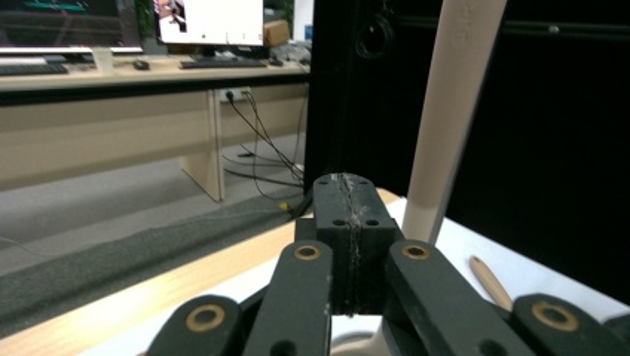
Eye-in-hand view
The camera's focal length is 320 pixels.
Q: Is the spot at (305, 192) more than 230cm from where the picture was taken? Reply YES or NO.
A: NO.
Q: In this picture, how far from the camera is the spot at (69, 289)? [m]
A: It's 1.199m away.
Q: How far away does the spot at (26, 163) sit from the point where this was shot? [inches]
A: Approximately 48.3in.
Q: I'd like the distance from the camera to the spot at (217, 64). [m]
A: It's 1.583m away.
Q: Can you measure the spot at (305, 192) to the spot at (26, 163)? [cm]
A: It's about 116.8cm.
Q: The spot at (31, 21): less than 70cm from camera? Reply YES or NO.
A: NO.
